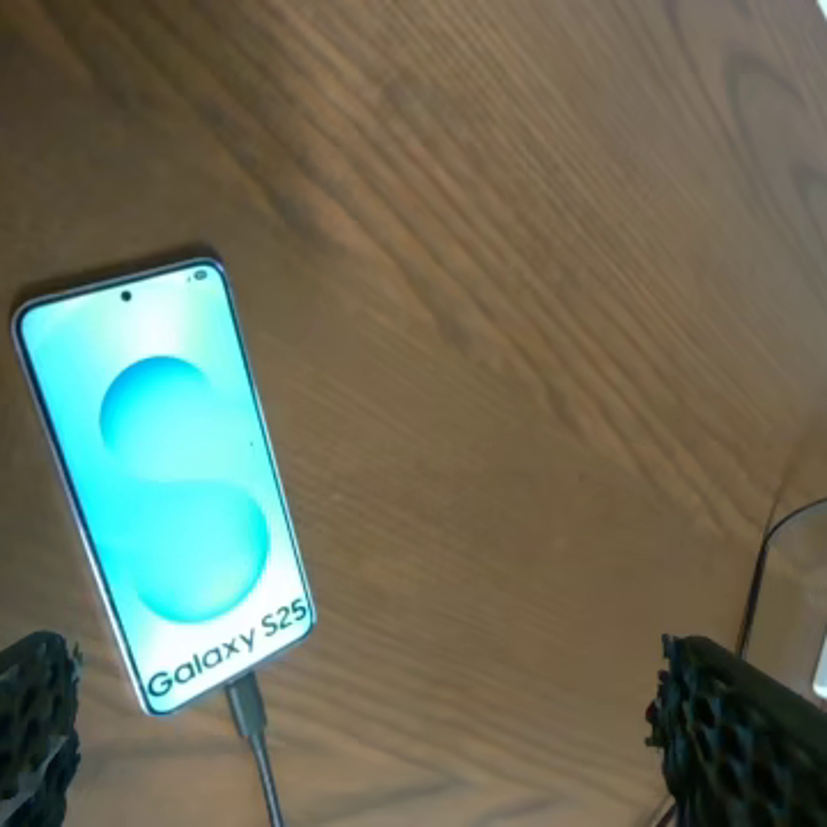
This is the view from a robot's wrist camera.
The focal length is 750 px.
side offset from the fingertips to the phone at <132, 352>: 0.07 m to the left
the phone at <132, 352> along-axis offset from fingertips: 0.15 m
